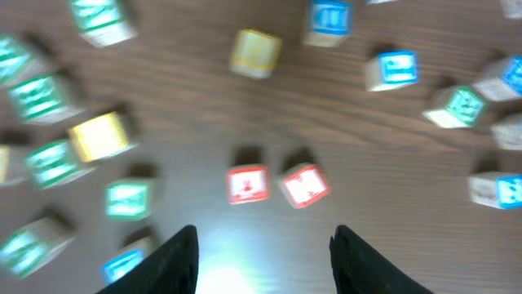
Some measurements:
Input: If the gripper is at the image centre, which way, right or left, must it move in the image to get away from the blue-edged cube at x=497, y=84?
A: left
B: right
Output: A
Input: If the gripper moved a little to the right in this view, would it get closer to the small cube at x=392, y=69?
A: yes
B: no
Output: A
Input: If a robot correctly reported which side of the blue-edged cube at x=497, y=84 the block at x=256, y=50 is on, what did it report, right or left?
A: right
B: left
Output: B
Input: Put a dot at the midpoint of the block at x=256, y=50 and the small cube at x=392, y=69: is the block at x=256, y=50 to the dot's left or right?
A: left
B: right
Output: A
